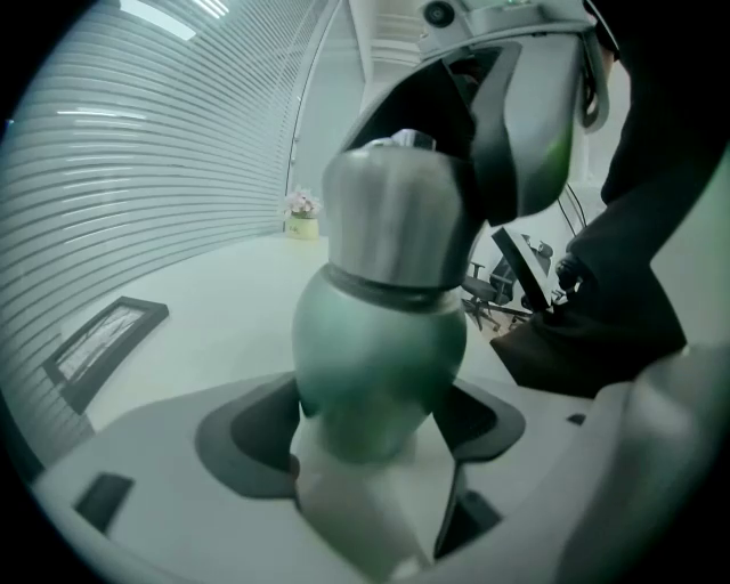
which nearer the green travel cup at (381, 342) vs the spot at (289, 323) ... the green travel cup at (381, 342)
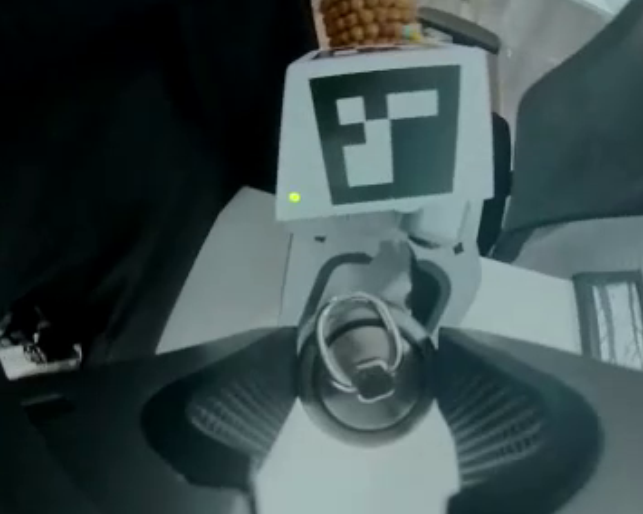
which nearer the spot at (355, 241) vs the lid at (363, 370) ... the lid at (363, 370)
